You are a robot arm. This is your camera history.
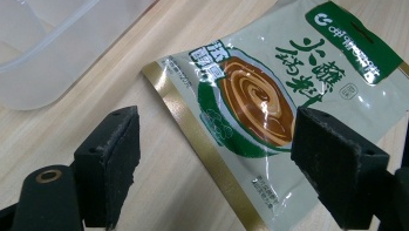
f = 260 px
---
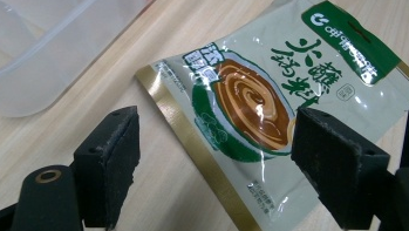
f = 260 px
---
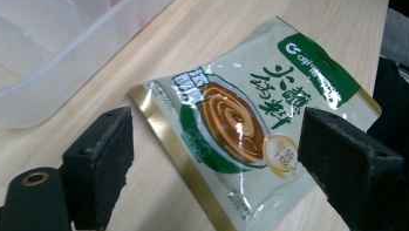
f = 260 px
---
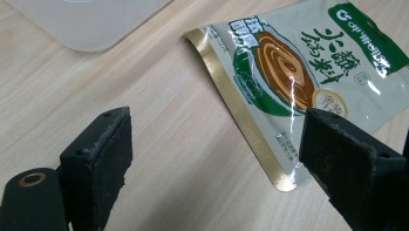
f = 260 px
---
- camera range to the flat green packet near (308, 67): 18.0 centimetres.
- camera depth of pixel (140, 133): 14.7 centimetres.
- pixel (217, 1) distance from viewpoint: 21.0 centimetres.
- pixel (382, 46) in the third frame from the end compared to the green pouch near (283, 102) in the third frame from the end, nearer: The green pouch near (283, 102) in the third frame from the end.
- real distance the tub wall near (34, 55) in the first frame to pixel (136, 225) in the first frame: 9.2 centimetres.
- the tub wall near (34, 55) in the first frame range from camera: 10.2 centimetres.
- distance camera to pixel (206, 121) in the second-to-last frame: 16.2 centimetres.
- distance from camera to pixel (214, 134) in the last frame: 15.6 centimetres.
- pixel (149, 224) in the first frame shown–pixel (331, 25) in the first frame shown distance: 18.9 centimetres.
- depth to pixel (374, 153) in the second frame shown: 6.8 centimetres.
